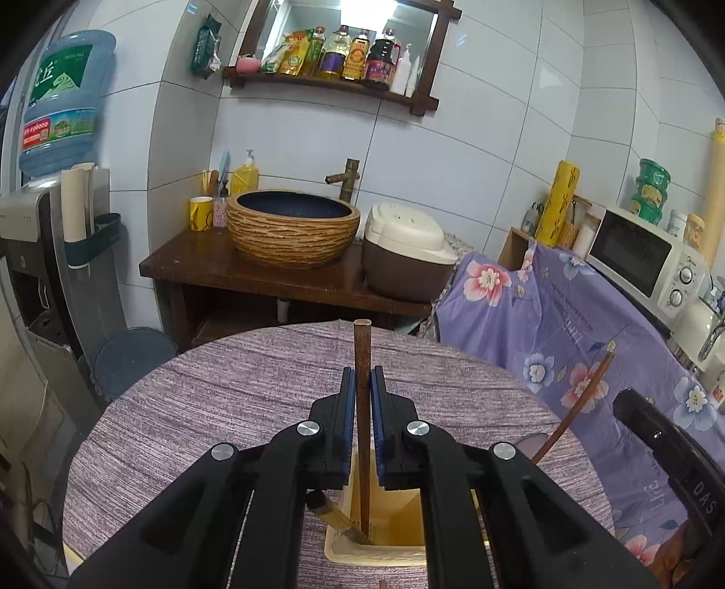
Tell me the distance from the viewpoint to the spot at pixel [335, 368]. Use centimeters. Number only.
43.0
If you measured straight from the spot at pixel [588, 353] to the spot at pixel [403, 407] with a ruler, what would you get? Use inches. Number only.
32.5
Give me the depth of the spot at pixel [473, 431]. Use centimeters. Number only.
36.6
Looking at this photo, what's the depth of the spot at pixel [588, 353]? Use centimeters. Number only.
60.3
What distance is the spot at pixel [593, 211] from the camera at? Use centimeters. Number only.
74.5
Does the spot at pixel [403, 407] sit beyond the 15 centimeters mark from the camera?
no
